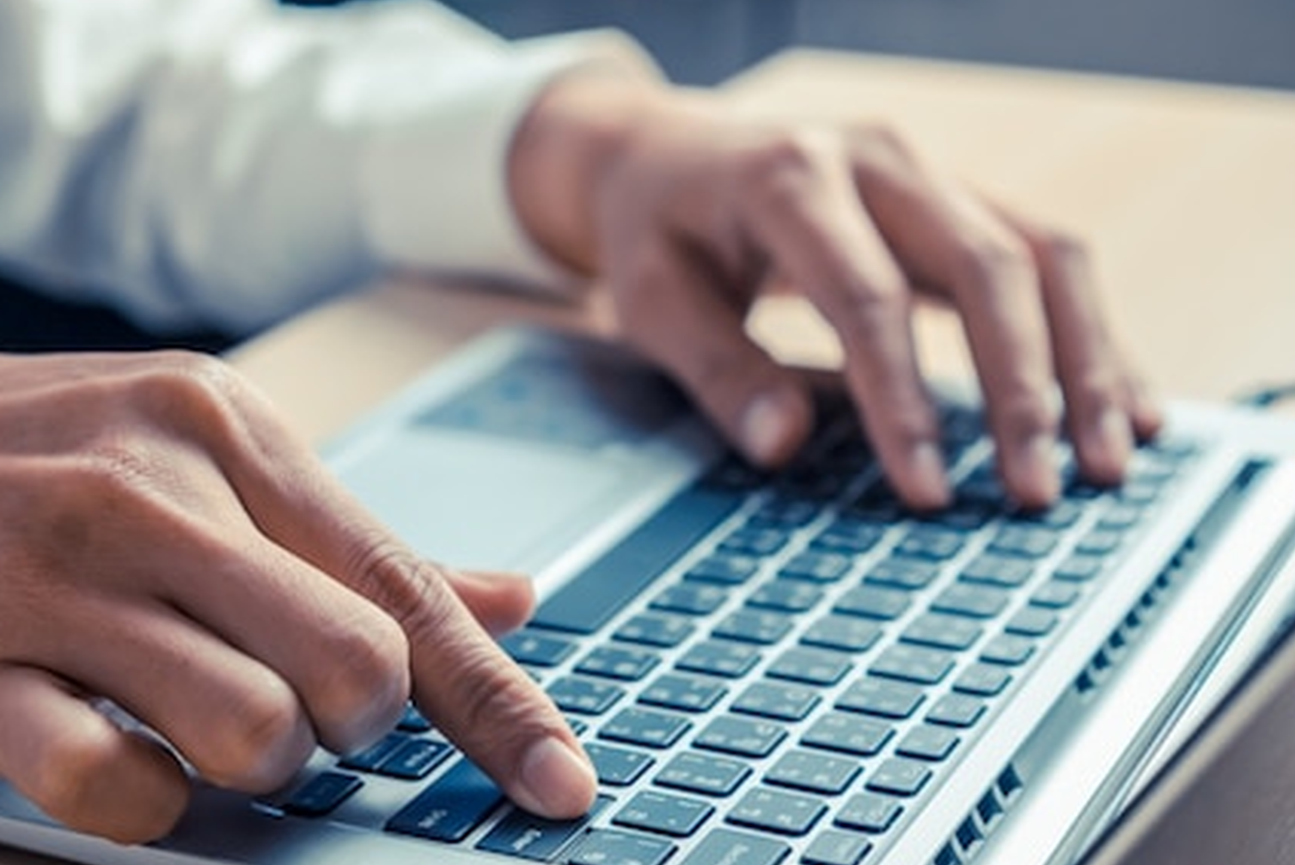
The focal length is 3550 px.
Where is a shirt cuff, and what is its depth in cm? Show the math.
Position in the image: (471, 160)
Opposite edges: (401, 267), (587, 32)
Size in the image = sqrt((587 - 401)**2 + (267 - 32)**2) = 300 px
True size ~ 8.3 cm
Distance from the camera = focal length * true size / size in the image = 3550 * 8.3 / 300 = 98.2 cm
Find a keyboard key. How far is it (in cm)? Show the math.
Position in the image: (636, 560)
Opposite edges: (542, 625), (725, 493)
Size in the image = sqrt((725 - 542)**2 + (625 - 493)**2) = 226 px
True size ~ 4.7 cm
Distance from the camera = focal length * true size / size in the image = 3550 * 4.7 / 226 = 73.8 cm
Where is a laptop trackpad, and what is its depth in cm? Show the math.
Position in the image: (493, 496)
Opposite edges: (349, 487), (676, 484)
Size in the image = sqrt((676 - 349)**2 + (487 - 484)**2) = 327 px
True size ~ 7.3 cm
Distance from the camera = focal length * true size / size in the image = 3550 * 7.3 / 327 = 79.3 cm
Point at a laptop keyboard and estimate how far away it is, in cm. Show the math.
Position in the image: (777, 670)
Opposite edges: (282, 811), (1180, 463)
Size in the image = sqrt((1180 - 282)**2 + (811 - 463)**2) = 963 px
True size ~ 18.7 cm
Distance from the camera = focal length * true size / size in the image = 3550 * 18.7 / 963 = 68.9 cm
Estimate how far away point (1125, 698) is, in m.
0.674
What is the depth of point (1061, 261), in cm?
85.2
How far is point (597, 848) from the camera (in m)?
0.625
